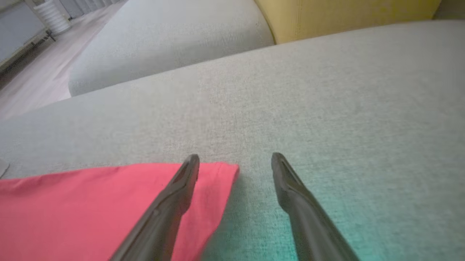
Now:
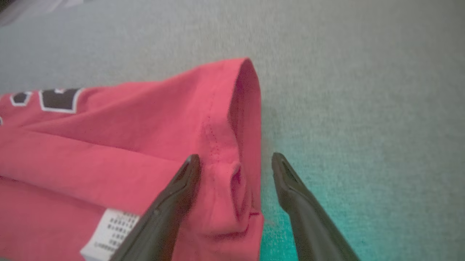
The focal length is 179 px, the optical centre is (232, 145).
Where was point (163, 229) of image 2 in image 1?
on the gripper
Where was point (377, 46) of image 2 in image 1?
[399, 210]
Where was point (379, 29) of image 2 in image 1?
[394, 172]
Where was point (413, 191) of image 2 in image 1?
out of view
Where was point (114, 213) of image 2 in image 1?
out of view
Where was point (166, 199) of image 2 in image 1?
on the gripper
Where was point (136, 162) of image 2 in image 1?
out of view
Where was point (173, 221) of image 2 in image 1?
on the gripper
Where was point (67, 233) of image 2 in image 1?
out of view
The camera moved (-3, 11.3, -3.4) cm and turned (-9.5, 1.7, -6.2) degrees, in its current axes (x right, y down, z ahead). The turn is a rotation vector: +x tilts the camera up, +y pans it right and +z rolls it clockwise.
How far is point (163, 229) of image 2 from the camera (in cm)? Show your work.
Match in image 1: it moves with the camera, so can't triangulate
Depth ≈ 6.6 cm
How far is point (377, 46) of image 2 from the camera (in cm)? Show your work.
Match in image 1: (399, 210)
Lens distortion: too large to triangulate
Depth ≈ 14.2 cm
